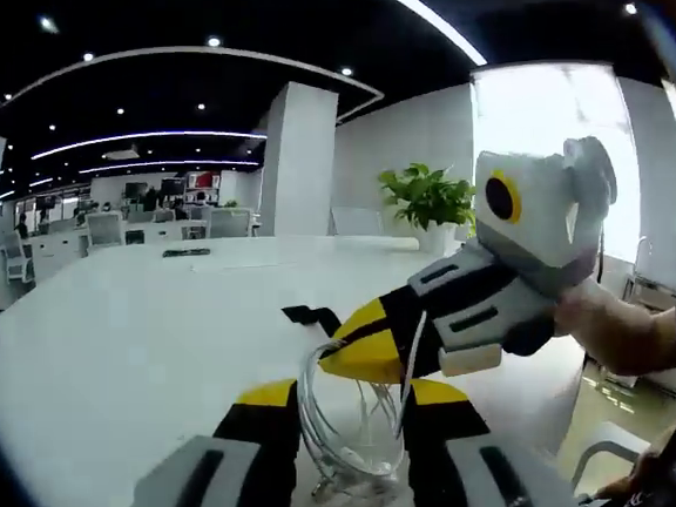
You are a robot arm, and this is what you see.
What's the length of the vector from the spot at (367, 434) to the potted plant at (426, 196)?
1: 49.8 centimeters
2: 83.6 centimeters
3: 17.6 centimeters
4: 29.6 centimeters
Answer:
2
What's the length of the vector from the spot at (432, 173) to the spot at (430, 332)?
1: 158.9 centimeters
2: 96.2 centimeters
3: 262.4 centimeters
Answer:
2
What's the length of the vector from the spot at (332, 188) to the spot at (164, 276)?
1: 254.2 centimeters
2: 156.5 centimeters
3: 412.8 centimeters
Answer:
3
What's the length of the vector from the spot at (480, 107) to the spot at (295, 201)?
1: 373.5 centimeters
2: 239.8 centimeters
3: 581.8 centimeters
Answer:
2
